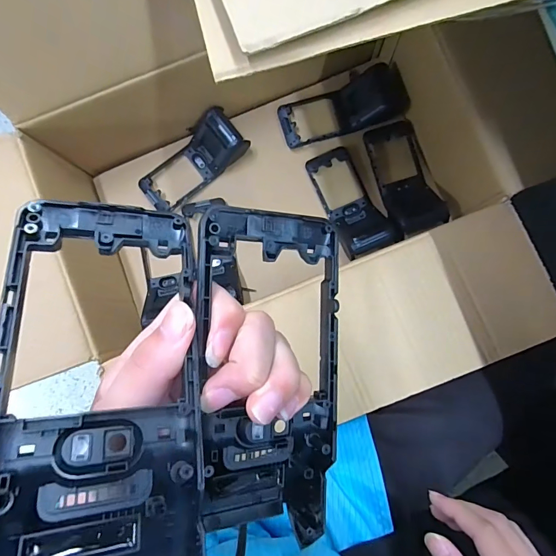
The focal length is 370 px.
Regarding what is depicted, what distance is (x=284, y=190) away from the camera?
59.6cm

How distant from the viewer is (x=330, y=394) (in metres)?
0.19

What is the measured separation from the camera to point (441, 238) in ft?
1.41

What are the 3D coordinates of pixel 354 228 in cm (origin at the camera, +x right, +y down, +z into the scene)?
(11.5, -7.4, 55.5)

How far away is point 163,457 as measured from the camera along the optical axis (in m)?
0.14

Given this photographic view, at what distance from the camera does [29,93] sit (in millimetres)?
447

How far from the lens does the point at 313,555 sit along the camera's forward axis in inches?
10.20

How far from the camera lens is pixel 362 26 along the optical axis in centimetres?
23.0

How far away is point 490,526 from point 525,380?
0.27m

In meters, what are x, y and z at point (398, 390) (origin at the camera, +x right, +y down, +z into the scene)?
(0.133, 0.124, 0.410)

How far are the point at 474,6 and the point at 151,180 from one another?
503 millimetres

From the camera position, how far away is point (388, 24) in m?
0.23

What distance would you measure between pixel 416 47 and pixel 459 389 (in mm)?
460

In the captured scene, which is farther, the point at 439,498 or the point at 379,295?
the point at 379,295

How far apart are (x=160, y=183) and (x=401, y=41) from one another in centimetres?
42.7

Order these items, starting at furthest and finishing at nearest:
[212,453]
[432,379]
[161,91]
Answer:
[161,91]
[432,379]
[212,453]

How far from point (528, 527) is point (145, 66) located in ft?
2.28

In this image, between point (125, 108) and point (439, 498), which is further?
point (125, 108)

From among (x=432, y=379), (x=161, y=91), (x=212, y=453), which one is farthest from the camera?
(x=161, y=91)

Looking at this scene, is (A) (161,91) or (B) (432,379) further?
(A) (161,91)

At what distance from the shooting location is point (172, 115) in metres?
0.56

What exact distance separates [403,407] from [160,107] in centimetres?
51.1

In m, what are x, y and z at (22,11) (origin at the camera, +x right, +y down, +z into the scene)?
(-0.267, -0.279, 0.389)
